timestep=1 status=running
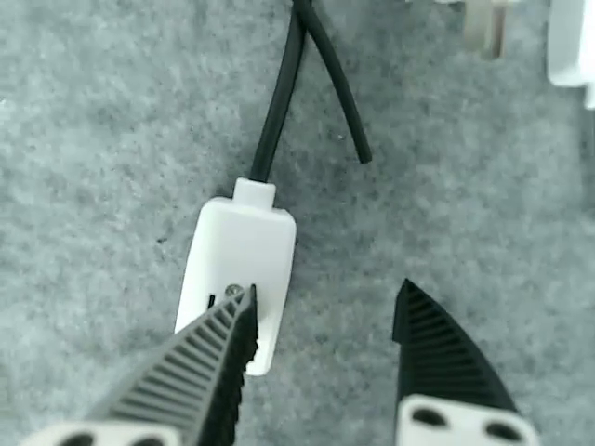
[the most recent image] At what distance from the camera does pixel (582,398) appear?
5.4 in
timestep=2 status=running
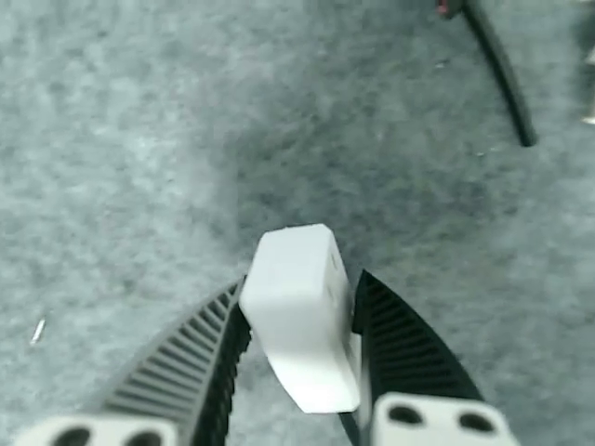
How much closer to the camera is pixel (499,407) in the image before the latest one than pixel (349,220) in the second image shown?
1.7 in
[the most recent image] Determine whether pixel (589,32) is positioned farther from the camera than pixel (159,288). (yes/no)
No
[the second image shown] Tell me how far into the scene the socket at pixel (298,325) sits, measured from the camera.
3.9 in
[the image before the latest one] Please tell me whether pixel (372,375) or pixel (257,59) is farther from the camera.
Pixel (372,375)
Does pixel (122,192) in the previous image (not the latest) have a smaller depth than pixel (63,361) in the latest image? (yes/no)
Yes
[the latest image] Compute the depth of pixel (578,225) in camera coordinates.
4.7 in
